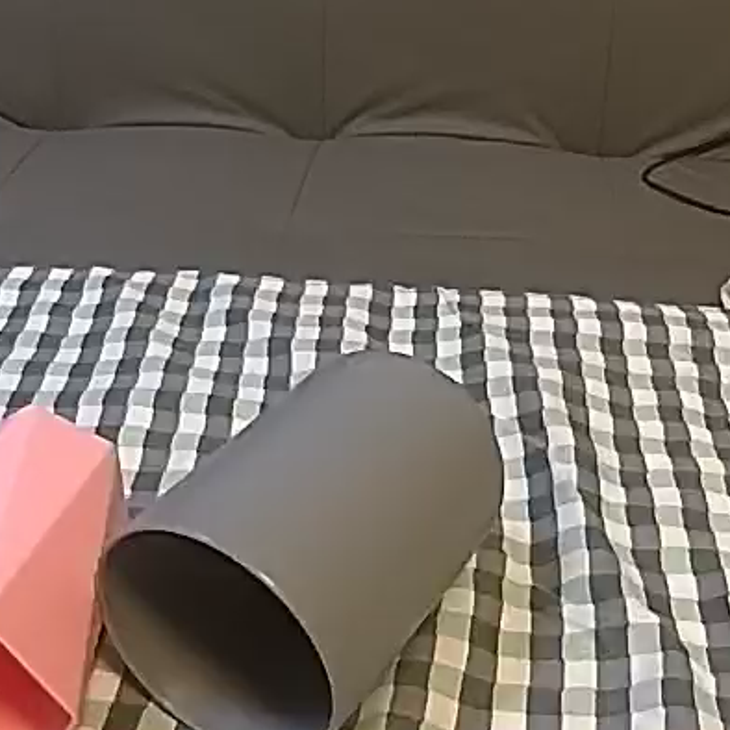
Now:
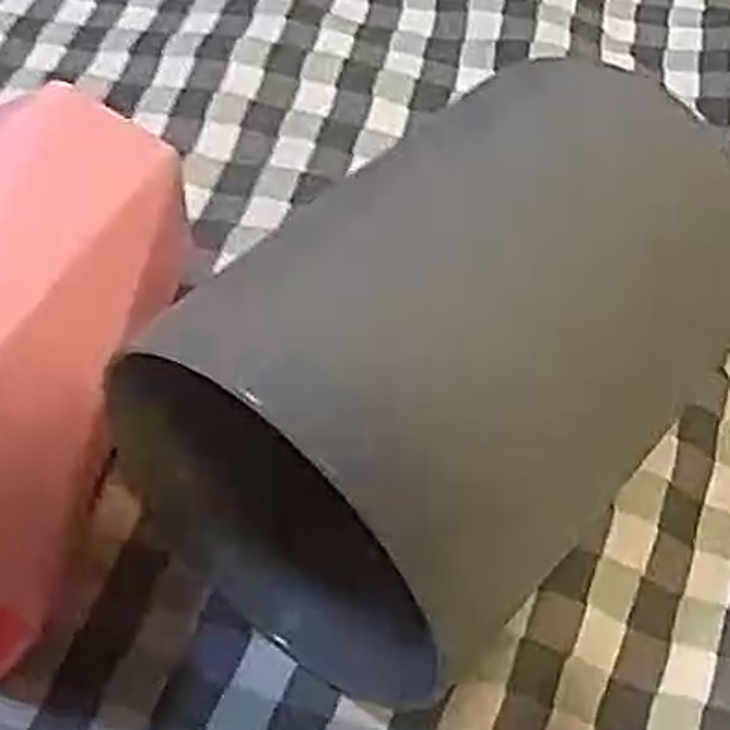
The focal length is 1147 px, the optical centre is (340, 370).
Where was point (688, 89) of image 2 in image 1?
[454, 376]
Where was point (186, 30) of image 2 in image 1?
[92, 388]
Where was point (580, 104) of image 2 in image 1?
[381, 379]
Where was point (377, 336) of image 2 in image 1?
[265, 502]
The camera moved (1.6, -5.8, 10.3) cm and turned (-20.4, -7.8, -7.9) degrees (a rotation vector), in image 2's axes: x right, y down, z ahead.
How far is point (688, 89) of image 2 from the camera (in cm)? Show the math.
Match in image 1: (454, 376)
Lens distortion: too large to triangulate
Depth by eye ≈ 28.1 cm
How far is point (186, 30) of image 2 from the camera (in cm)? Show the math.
Match in image 1: (92, 388)
Lens distortion: too large to triangulate
Depth by eye ≈ 29.1 cm
